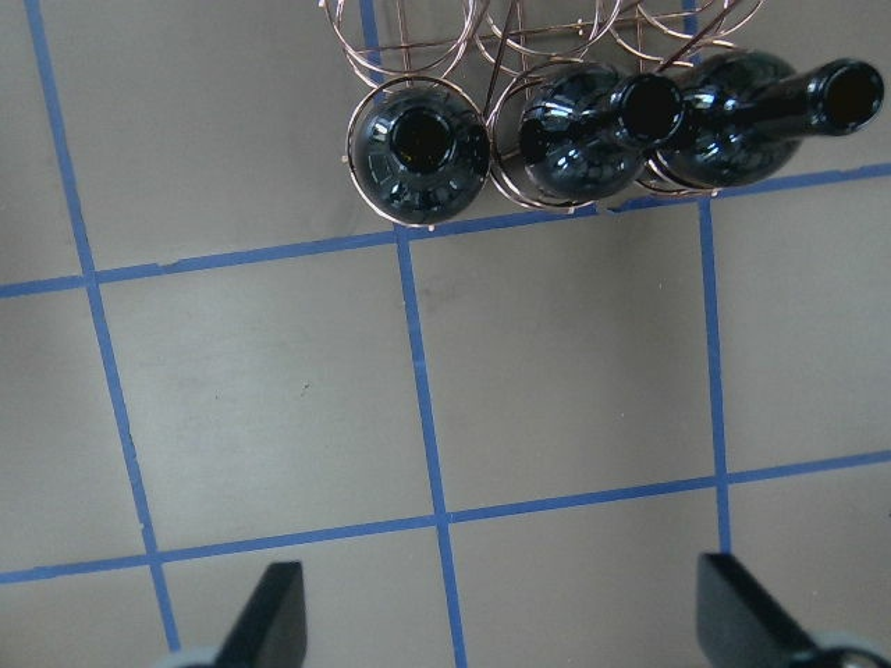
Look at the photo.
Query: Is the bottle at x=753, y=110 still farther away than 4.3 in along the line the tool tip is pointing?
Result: Yes
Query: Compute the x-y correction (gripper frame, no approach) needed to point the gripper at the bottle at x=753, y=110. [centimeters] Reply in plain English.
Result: In gripper coordinates, pointing the fingers straight at the bottle at x=753, y=110 calls for a shift of 13 cm right and 15 cm up.
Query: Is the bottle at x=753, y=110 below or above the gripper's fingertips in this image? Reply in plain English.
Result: In the image, the bottle at x=753, y=110 is above the gripper's fingertips.
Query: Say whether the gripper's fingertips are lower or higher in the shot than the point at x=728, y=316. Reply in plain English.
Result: In the shot, the gripper's fingertips appear lower than the point at x=728, y=316.
